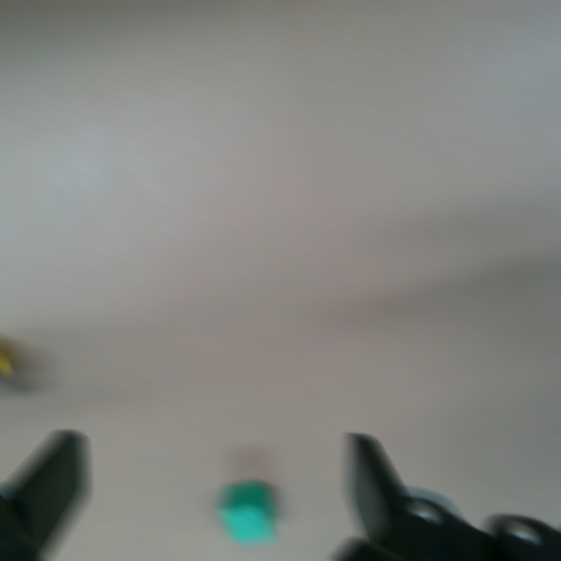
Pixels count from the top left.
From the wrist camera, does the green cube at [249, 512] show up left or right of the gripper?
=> Right, as far as I can tell.
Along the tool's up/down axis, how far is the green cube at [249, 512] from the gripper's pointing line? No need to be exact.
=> Moving 10 inches down aligns it.
